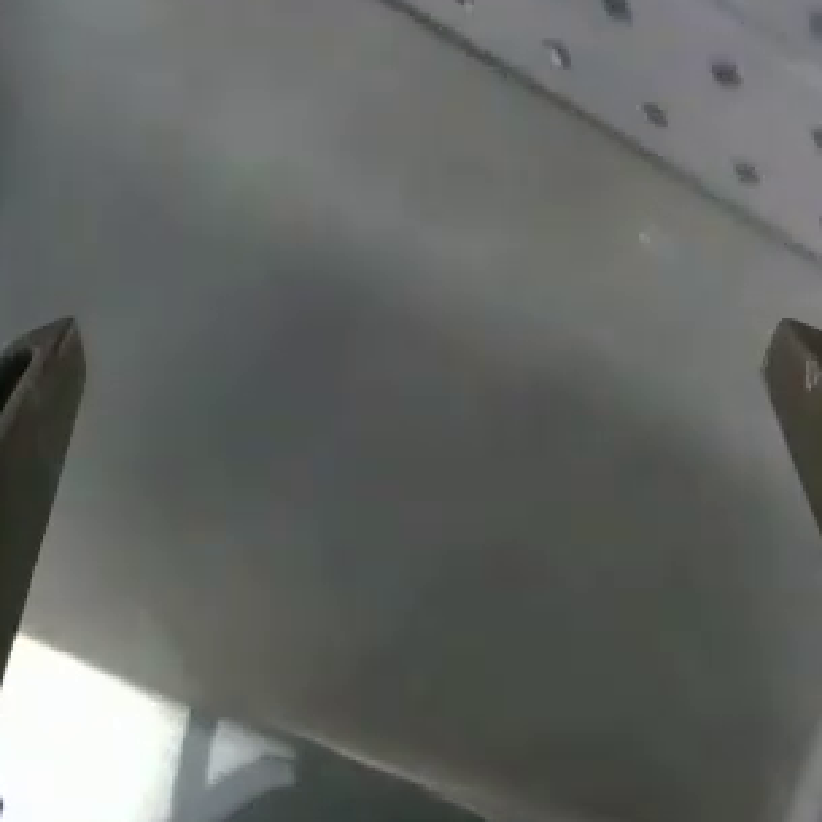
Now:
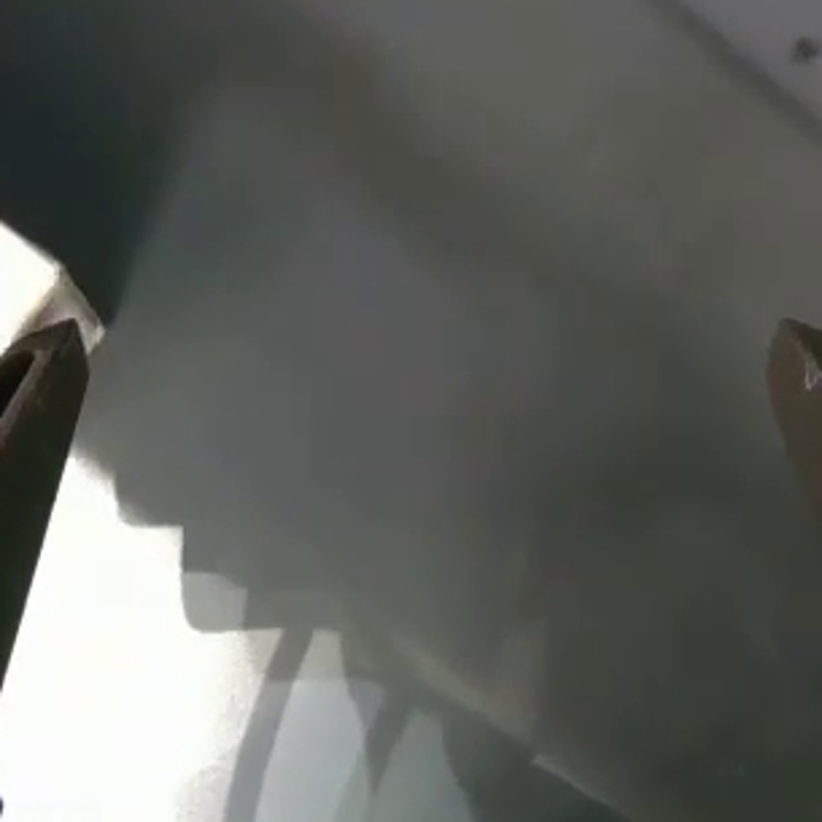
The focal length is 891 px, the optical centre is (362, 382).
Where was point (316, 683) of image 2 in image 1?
out of view
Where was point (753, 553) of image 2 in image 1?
[426, 457]
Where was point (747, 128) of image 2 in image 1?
[350, 17]
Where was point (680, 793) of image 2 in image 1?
[380, 712]
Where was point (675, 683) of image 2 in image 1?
[359, 602]
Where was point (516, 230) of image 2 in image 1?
[118, 163]
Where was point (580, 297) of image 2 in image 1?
[201, 223]
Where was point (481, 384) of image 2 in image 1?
[101, 330]
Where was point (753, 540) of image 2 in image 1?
[424, 443]
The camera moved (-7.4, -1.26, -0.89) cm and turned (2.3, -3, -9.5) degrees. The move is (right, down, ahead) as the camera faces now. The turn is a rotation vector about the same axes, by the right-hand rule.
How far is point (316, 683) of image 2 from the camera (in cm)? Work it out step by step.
In image 1: out of view, so can't triangulate
Depth by eye ≈ 19.2 cm
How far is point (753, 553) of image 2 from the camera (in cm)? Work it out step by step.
In image 1: (426, 457)
Lens distortion: small
Without the rotation = (426, 457) rotated by (-2.3, 3, 9.5) degrees = (457, 507)
Parallax in x = 457 - 753 = -296 px
Pixels from centre = 457 - 362 = 95 px
Depth = (focal length · move right - pixels from centre · move ahead) / parallax = (891 · (-7.4) - 95 · (-0.89)) / (-296) = (-6593.4 - (-84.55)) / (-296) = -6508.85 / (-296) = 22.0 cm
